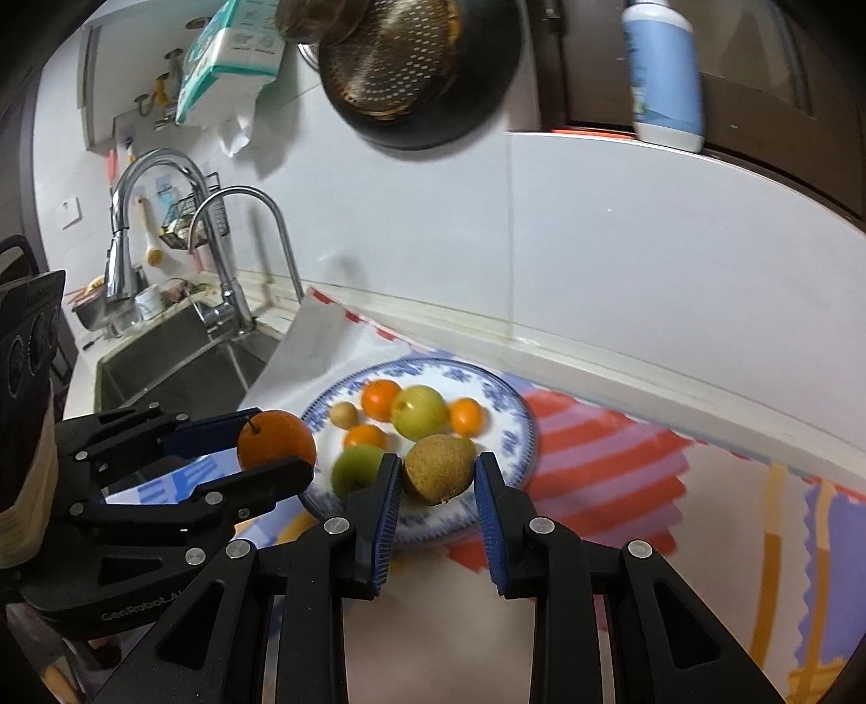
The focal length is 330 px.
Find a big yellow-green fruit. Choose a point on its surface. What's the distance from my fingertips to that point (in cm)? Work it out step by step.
Where the fingertips would meet: at (440, 465), depth ≈ 12.9 cm
Big yellow-green fruit: at (419, 411), depth ≈ 26.7 cm
Ahead = object depth - fingertip depth = 26.7 - 12.9 = 13.8 cm
Right of the fingertips ≈ -1.6 cm
Down from the fingertips ≈ -0.5 cm
Straight-line distance = sqrt(ahead^2 + right^2 + down^2) = sqrt(13.8^2 + (-1.6)^2 + (-0.5)^2) = 13.9 cm
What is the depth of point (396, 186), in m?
0.31
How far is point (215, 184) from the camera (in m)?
0.54
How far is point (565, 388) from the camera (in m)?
0.31
